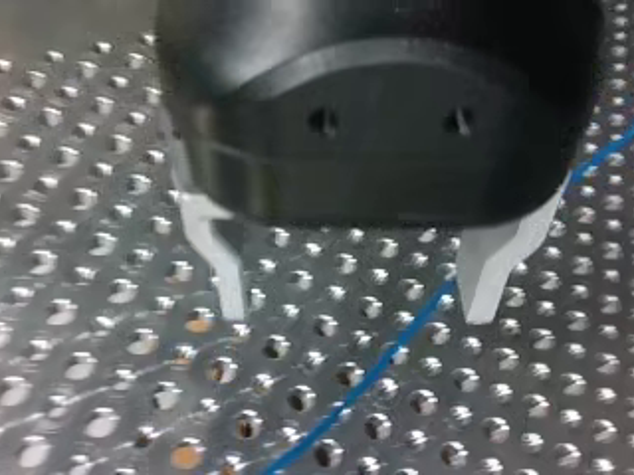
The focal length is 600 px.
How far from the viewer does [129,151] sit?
0.771 feet

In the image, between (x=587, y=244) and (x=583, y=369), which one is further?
(x=587, y=244)

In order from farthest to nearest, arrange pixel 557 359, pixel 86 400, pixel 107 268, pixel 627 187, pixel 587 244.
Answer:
1. pixel 627 187
2. pixel 587 244
3. pixel 557 359
4. pixel 107 268
5. pixel 86 400

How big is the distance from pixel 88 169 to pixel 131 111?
0.03 meters

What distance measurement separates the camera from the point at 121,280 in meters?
0.21

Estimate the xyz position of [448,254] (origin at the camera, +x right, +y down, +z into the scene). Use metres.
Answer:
(0.054, 0.007, 0.245)

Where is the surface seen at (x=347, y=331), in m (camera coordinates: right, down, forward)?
(0.011, 0.034, 0.219)

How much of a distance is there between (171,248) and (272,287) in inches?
1.55

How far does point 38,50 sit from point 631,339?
26.8 cm

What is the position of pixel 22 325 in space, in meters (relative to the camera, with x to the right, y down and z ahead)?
(-0.095, 0.028, 0.195)

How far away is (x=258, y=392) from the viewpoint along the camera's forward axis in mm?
201

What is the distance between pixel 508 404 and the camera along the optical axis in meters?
0.22

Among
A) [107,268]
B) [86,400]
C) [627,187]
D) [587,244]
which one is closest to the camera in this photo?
[86,400]

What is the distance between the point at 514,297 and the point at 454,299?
2.6cm

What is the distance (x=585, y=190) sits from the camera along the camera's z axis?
281mm

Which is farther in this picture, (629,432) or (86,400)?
(629,432)

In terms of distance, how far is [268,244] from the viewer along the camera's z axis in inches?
8.99

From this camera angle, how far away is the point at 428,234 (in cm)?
24.6

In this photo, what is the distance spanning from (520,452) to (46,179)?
0.20 metres

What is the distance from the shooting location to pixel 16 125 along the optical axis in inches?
9.04

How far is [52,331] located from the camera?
0.643 ft

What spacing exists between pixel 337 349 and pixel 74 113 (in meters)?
0.14
